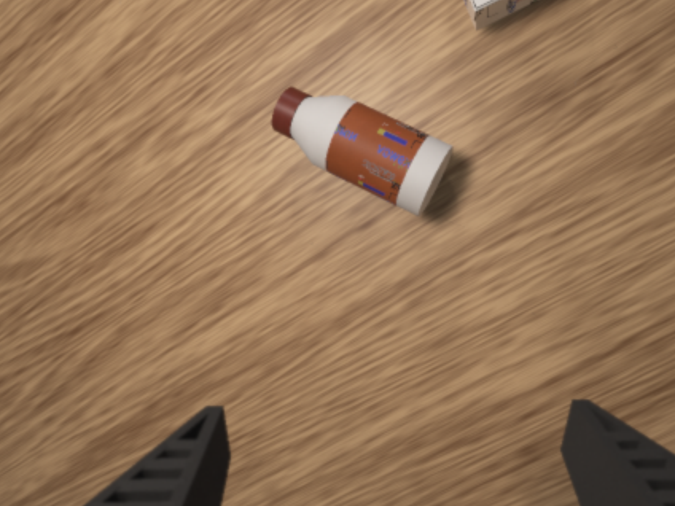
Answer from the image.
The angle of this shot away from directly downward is 17 degrees.
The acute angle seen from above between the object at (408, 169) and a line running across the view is 25 degrees.
